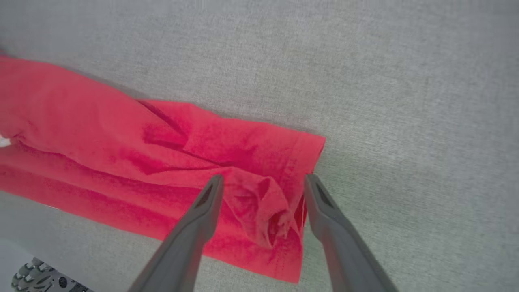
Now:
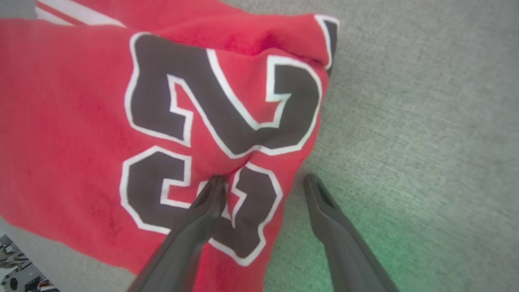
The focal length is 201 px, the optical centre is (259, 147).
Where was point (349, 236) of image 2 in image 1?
on the gripper
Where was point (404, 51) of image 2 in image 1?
[261, 62]
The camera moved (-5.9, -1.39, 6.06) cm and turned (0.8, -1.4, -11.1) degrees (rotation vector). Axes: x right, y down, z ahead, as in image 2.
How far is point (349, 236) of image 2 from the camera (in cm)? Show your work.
In image 1: it moves with the camera, so can't triangulate
Estimated depth ≈ 6.9 cm
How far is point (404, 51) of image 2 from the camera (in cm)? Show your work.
In image 1: (261, 62)
Lens distortion: small
Corrected for the turn = (261, 62) rotated by (-0.8, 1.4, 11.1) degrees = (282, 68)
Shift in x = 282 - 404 = -122 px
Pixels from centre = 282 - 259 = 23 px
Depth = (focal length * move right - pixels from centre * move ahead) / shift = (201 * (-5.9) - 23 * 6.06) / (-122) = (-1185.9 - 139.38) / (-122) = -1325.28 / (-122) = 10.9 cm
